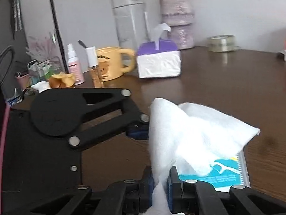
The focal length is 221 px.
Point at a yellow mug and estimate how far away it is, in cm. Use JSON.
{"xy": [111, 63], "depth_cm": 55.4}
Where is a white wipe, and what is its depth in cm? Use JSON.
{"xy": [192, 133], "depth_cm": 14.5}
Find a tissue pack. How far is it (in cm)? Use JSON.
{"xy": [159, 60], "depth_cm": 48.9}
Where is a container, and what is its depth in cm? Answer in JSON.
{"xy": [231, 174], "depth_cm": 16.9}
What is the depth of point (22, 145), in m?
0.125
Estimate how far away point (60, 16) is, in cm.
140.5
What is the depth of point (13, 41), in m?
2.198
